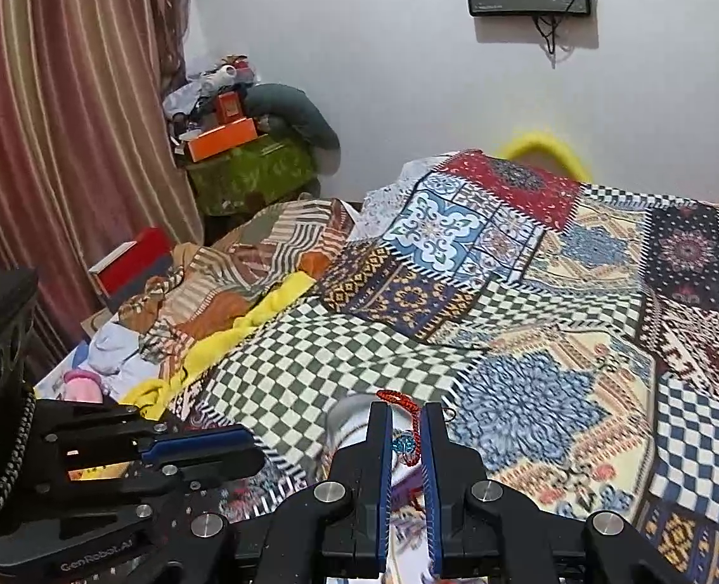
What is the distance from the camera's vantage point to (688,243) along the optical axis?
0.465 m

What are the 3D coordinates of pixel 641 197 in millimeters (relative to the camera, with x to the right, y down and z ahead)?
(515, -187, 576)

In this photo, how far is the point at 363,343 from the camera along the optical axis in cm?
41.2

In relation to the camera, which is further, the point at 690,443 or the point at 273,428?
the point at 273,428

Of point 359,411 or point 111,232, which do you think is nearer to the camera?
point 359,411

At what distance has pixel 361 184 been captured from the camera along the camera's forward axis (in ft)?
5.804

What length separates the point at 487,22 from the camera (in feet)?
3.417

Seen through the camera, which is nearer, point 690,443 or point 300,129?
point 690,443

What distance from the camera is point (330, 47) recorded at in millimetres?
1426

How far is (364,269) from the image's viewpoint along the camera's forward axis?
1.691ft

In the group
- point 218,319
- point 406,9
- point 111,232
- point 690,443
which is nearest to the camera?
point 690,443

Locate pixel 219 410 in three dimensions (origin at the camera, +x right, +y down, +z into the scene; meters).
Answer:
(-0.152, 0.123, 0.386)

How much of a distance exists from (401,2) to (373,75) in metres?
0.338

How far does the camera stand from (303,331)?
1.423 feet

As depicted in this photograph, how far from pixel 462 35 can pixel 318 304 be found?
117.1 centimetres

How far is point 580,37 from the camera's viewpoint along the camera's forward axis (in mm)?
892

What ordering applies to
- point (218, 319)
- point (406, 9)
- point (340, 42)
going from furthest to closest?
point (340, 42)
point (406, 9)
point (218, 319)

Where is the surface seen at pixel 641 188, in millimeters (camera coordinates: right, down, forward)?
(939, -373, 1046)

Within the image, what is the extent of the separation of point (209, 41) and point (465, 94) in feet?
4.863

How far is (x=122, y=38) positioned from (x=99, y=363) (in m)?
1.584

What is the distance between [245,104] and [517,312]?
1.416m

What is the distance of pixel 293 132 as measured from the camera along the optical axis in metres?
1.617

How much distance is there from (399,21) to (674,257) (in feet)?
4.121
